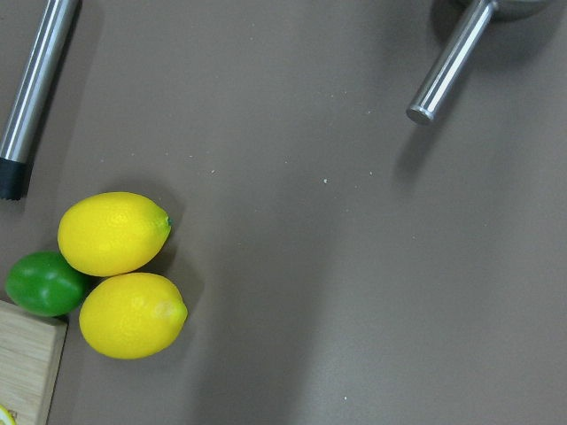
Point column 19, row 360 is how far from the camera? Somewhere near 0.369 metres.
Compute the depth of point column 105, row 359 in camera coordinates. Point column 105, row 359 sits about 0.368 metres away.
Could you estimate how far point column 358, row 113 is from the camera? The camera is 0.336 metres from point column 358, row 113.
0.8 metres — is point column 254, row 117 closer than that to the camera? yes
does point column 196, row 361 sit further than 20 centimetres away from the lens yes
